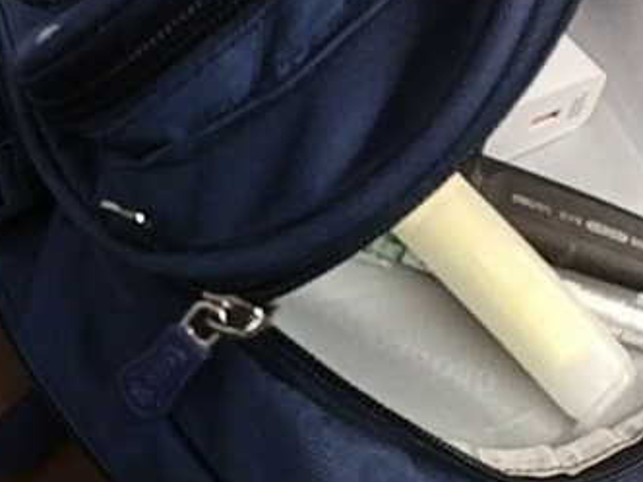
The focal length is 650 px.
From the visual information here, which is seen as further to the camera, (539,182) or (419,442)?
(539,182)

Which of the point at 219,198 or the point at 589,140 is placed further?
the point at 589,140

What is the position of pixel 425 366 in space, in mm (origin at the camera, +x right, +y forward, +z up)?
(28, 169, -33)

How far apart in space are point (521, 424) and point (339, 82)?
0.333 ft

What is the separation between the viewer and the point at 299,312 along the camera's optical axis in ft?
0.565

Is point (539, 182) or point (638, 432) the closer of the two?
point (638, 432)

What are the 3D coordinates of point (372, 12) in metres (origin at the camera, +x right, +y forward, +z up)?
(0.010, 0.118, 0.043)

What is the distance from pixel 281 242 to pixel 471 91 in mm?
44

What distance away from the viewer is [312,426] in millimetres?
131

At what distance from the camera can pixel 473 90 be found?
10.6 centimetres

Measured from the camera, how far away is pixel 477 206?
16.9cm

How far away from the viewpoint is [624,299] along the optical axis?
181 mm

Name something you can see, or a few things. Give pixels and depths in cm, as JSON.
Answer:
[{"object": "green-capped pen", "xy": [636, 326], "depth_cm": 17.3}, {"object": "black oblong case", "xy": [568, 223], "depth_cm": 18.2}, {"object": "pale yellow tube", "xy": [510, 301], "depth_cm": 16.3}, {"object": "white box", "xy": [549, 107], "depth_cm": 19.7}, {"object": "main zip", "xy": [215, 316], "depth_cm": 13.4}]

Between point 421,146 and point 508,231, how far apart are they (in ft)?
0.226

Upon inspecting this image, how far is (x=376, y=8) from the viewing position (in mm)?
118

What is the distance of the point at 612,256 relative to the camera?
7.07 inches

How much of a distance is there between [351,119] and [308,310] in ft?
0.228

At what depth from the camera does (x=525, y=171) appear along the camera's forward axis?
7.49 inches
